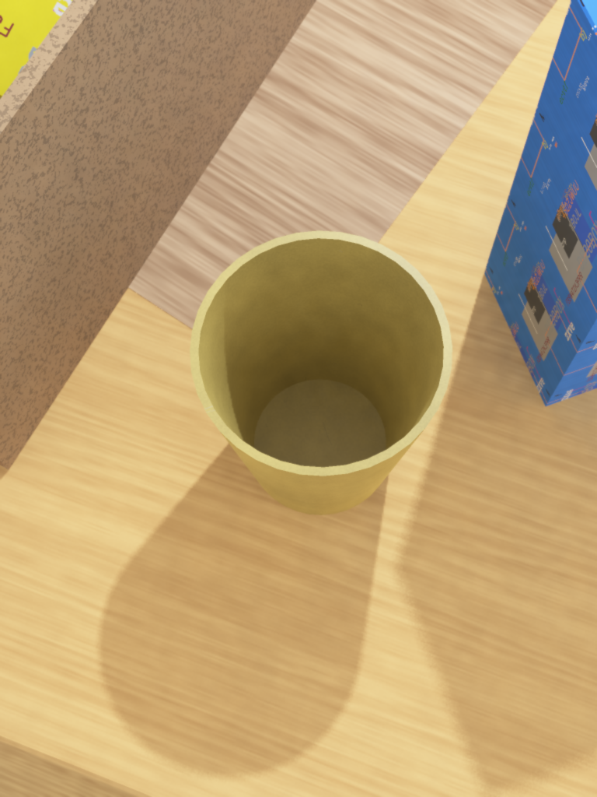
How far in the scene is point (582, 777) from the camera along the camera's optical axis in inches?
18.27

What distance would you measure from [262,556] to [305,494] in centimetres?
6.8

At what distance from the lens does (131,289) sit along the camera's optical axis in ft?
1.759

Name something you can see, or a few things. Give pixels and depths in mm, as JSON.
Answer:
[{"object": "cup", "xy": [321, 365], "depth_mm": 504}]

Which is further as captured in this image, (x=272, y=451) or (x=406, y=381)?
(x=272, y=451)

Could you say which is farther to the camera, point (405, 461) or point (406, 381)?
point (405, 461)

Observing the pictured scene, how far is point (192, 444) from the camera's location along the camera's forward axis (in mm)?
512

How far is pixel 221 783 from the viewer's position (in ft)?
1.526

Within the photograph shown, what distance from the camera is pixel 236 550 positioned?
0.496m

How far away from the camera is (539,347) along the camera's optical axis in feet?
1.619

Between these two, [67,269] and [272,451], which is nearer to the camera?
[67,269]

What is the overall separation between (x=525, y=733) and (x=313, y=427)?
6.08 inches

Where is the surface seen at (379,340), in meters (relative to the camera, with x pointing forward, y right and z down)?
(0.465, 0.033, -0.023)

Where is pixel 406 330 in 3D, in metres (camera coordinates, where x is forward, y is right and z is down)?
(0.440, 0.041, -0.026)

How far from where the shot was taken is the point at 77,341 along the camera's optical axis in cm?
51.0

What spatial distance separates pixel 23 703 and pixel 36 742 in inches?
0.66

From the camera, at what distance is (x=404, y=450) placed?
40.0cm

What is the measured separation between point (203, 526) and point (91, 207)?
0.143 meters
